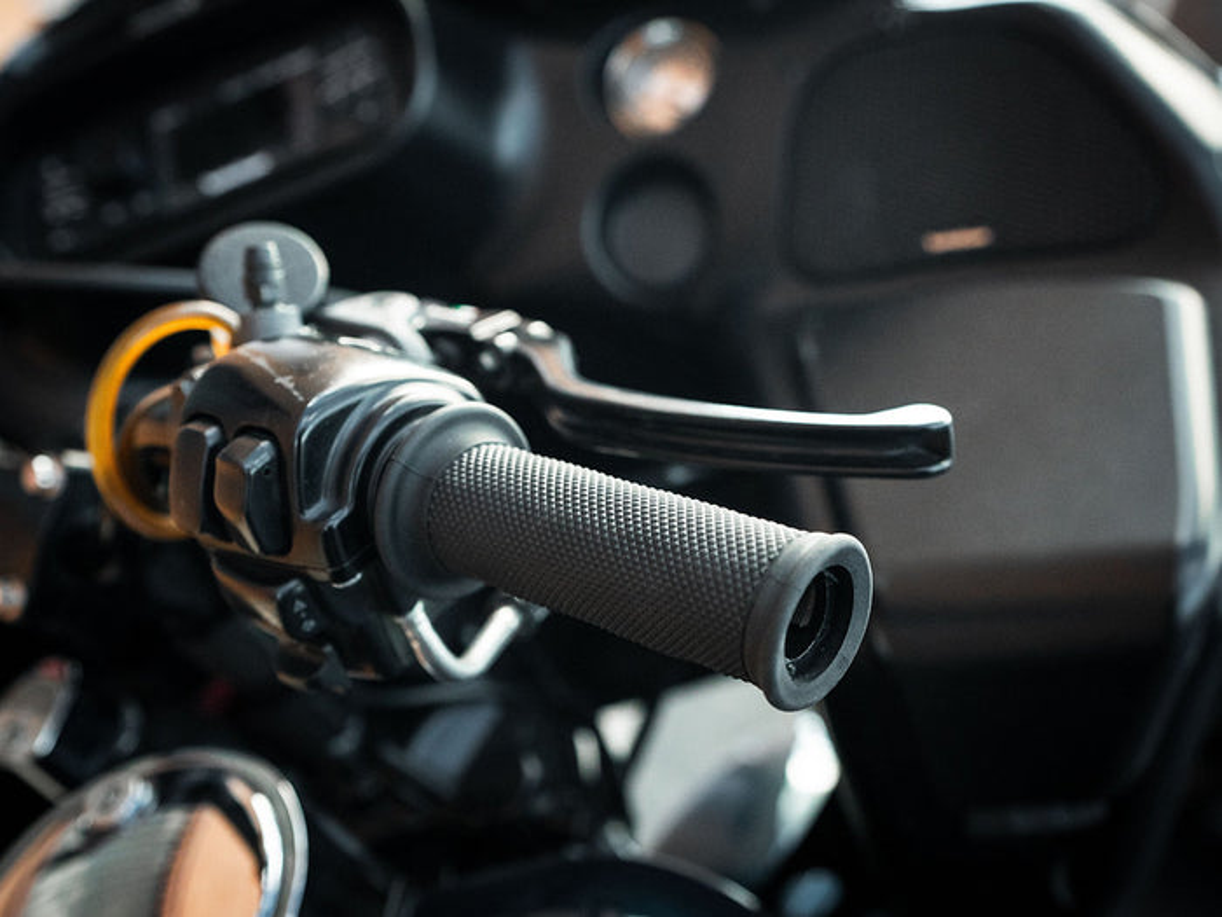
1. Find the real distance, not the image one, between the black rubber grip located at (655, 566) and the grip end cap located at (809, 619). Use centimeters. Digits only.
3.7
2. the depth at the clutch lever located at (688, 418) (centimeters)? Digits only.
43.1
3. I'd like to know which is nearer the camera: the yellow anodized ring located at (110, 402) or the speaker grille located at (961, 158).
yellow anodized ring
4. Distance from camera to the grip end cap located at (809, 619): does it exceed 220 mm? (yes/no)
Yes
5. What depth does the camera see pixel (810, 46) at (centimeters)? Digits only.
72.4
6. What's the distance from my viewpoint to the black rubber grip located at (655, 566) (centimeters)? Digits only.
38.1
